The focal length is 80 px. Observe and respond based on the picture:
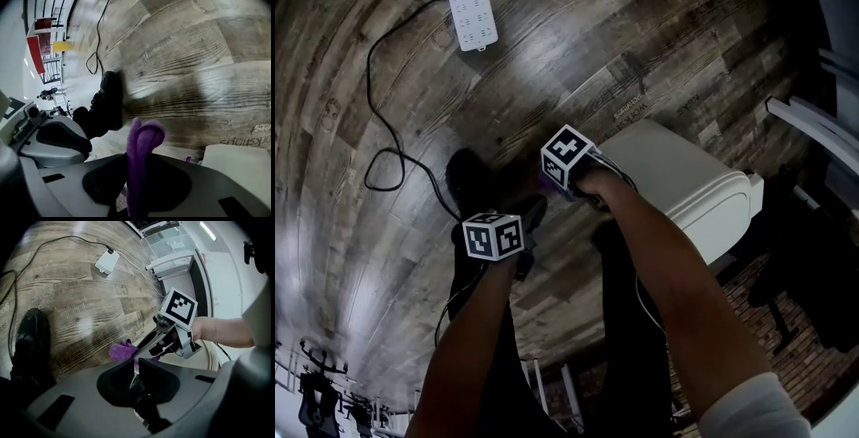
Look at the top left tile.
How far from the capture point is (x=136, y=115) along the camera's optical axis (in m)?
0.29

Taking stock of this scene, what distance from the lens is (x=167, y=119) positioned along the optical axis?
209 mm

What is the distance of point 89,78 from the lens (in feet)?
1.64

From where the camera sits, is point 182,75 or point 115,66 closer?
point 182,75

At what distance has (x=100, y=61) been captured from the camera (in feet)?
1.18

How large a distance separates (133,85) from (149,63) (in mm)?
89

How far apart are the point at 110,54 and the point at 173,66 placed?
269mm

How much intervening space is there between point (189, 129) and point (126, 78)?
25.5cm

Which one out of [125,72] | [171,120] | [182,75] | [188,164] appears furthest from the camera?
[125,72]

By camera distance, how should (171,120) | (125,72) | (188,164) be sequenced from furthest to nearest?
(125,72)
(171,120)
(188,164)

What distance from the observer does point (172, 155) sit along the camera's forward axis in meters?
0.22

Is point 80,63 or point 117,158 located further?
point 80,63

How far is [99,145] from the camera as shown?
3.016 ft

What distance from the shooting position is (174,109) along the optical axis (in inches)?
7.42

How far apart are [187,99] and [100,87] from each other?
0.992 ft

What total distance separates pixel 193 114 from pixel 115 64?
31.9 centimetres

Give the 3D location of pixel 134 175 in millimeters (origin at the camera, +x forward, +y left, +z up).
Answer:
(80, 2, -87)

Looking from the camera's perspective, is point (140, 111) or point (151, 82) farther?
point (140, 111)

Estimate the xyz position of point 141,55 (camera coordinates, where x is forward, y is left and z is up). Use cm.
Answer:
(20.8, -1.6, 15.7)

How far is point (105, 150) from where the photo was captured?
0.78m

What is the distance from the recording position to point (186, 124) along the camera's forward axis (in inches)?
6.86

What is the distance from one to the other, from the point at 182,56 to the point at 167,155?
299mm

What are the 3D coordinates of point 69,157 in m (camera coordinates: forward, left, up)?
(0.063, 0.076, -0.054)
